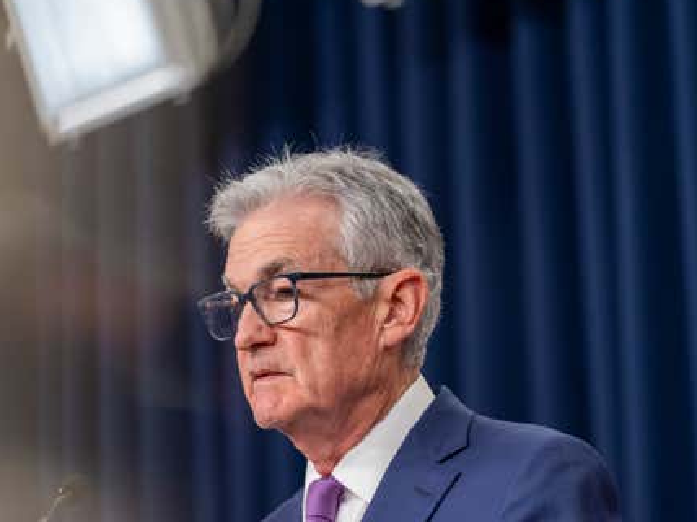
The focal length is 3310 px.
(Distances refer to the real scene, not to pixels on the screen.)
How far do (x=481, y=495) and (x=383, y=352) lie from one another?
539 mm

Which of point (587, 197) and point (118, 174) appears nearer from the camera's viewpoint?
point (587, 197)

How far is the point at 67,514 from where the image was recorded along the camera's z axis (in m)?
9.90

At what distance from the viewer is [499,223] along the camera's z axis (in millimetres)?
8395

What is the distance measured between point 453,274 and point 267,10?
142 cm

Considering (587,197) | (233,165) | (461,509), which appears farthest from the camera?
(233,165)

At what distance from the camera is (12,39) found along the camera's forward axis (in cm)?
940

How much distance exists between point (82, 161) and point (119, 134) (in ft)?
0.56

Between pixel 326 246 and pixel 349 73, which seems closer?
pixel 326 246

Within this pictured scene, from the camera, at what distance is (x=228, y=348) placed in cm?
965

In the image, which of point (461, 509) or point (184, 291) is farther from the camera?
point (184, 291)

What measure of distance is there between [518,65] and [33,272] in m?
2.59

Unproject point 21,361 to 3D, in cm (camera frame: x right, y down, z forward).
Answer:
(-103, 32, 1042)

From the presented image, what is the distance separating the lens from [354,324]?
445cm

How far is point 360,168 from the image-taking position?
14.9ft

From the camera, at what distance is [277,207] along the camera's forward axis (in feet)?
14.8

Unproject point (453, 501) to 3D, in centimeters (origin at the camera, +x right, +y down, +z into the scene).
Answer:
(13, 30, 407)

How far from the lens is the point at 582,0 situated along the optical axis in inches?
319

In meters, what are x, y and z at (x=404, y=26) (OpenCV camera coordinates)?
(0.15, -0.63, 8.95)

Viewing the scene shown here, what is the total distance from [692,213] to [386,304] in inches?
123

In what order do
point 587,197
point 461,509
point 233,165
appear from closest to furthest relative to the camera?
1. point 461,509
2. point 587,197
3. point 233,165

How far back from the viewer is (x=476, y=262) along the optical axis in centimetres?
836

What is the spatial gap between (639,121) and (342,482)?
3.56 m
